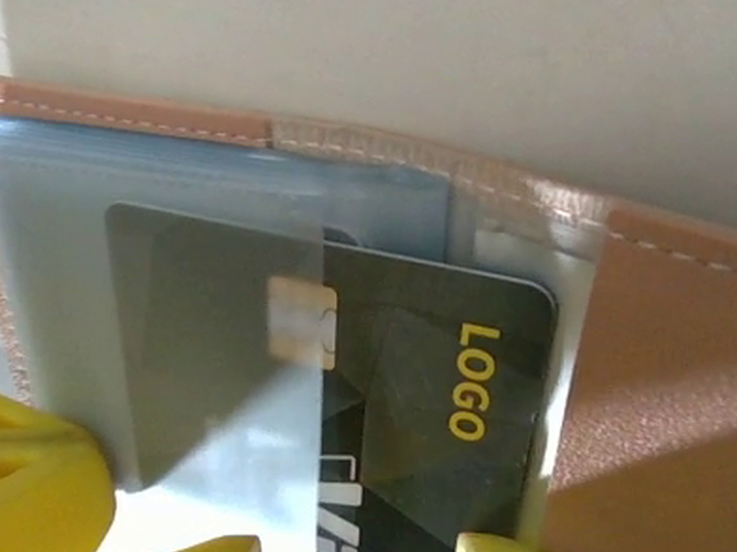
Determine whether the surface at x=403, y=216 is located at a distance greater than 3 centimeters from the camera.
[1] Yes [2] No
[1] Yes

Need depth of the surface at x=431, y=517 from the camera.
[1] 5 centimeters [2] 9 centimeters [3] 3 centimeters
[2] 9 centimeters

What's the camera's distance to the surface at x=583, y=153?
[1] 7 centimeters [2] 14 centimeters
[1] 7 centimeters

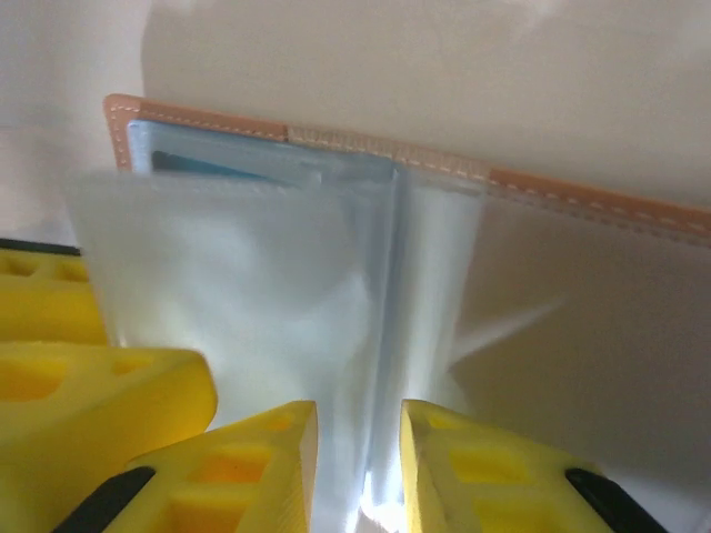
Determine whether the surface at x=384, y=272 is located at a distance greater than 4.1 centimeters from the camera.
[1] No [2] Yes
[2] Yes

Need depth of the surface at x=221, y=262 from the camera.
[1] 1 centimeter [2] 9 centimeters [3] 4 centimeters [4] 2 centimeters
[2] 9 centimeters

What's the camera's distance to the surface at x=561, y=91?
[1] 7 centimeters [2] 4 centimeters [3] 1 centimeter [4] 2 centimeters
[1] 7 centimeters

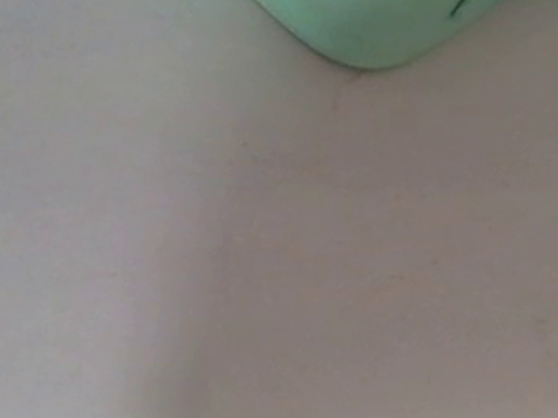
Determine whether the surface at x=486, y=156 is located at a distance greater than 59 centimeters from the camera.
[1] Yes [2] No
[2] No

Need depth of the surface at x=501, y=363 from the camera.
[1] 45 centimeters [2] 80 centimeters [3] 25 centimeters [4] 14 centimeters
[3] 25 centimeters

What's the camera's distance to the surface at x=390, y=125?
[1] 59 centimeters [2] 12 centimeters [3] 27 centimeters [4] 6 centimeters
[3] 27 centimeters

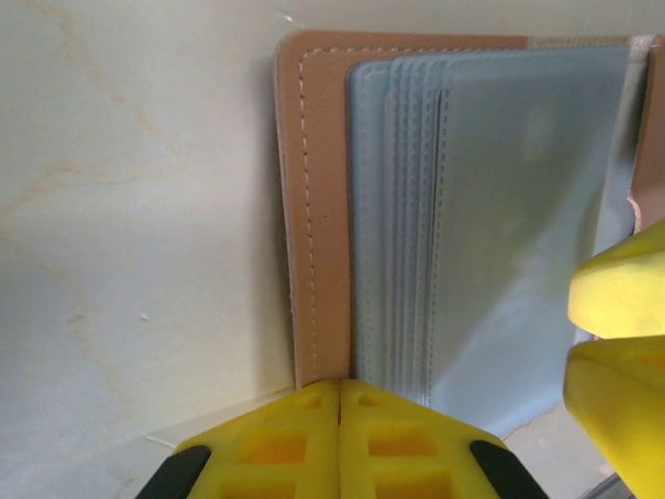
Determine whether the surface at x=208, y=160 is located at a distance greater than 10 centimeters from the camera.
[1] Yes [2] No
[2] No

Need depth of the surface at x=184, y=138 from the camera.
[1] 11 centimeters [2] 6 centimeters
[2] 6 centimeters

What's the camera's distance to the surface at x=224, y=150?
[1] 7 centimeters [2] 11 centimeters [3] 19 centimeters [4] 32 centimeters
[1] 7 centimeters

